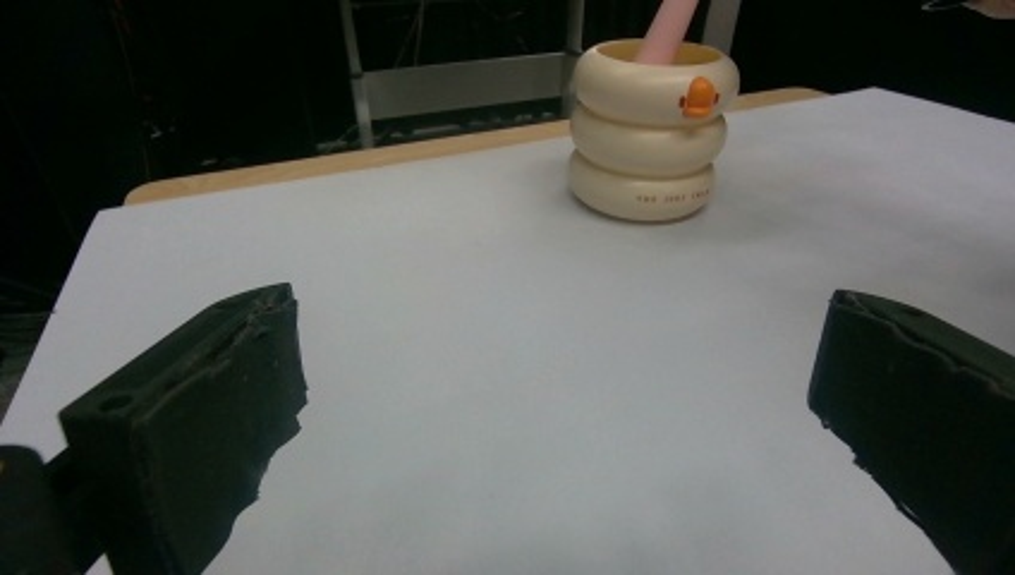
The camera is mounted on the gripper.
- How wide is the cup, so I know how far to open the claw?
- ~9.7 cm.
- Along the viewing direction, how far away is the cup?
- ~30.5 cm.
- Find the distance between the pink handle and the camera.
- ~32.8 cm.
